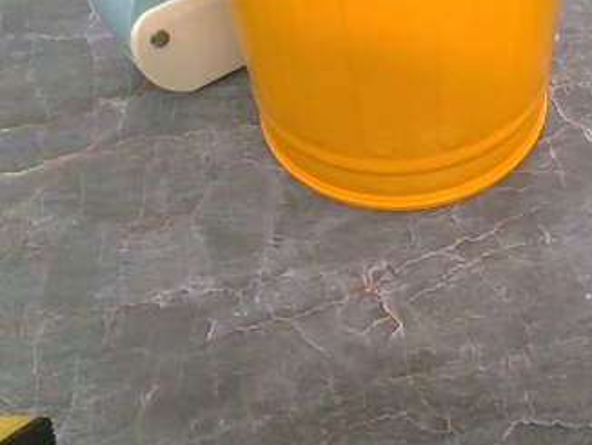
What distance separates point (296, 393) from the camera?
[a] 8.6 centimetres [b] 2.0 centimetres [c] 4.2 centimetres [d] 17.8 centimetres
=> [d]
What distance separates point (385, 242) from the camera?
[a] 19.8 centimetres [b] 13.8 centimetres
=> [a]
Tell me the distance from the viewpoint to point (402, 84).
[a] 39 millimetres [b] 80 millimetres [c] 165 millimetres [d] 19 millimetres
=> [c]
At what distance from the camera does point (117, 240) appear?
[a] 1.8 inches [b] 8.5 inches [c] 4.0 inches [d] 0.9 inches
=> [b]
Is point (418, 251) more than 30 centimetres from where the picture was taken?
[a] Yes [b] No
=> [b]
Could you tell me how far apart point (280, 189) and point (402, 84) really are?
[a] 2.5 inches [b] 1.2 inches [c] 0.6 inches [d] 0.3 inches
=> [a]
